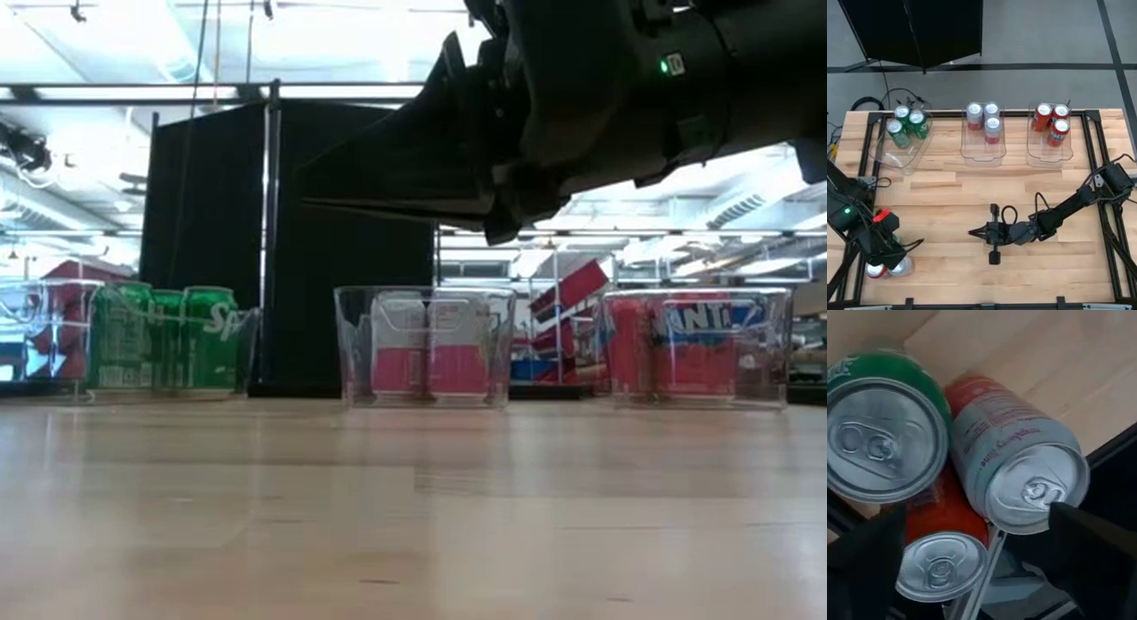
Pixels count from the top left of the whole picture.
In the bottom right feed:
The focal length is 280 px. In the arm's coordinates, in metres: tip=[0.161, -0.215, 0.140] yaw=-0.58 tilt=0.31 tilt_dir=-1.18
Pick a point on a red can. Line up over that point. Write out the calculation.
Red can: at (941, 555)
Where the gripper would land: (916, 405)
Gap right in the image ≈ -0.009 m (measured parallel to the ground, though from here the point appears right of the landing spot)
Gap up in the image ≈ -0.048 m
Image right, in the arm's axes = (cos(yaw), sin(yaw)) = (cos(-0.58), sin(-0.58)) = (0.836, -0.548)
Image up, in the arm's axes = (-sin(yaw), cos(yaw)) = (0.548, 0.836)
Move = gap right · image right + gap up · image up = -0.009 · (0.836, -0.548) + (-0.048) · (0.548, 0.836) = (-0.034, -0.035) m
New position = tip + move = (0.161, -0.215) + (-0.034, -0.035) = (0.127, -0.250) m
Distance to move = √((-0.034)² + (-0.035)²) = 0.049 m
Lined up before moving (within 0.02 m)? 0.049 ≥ 0.02, so no
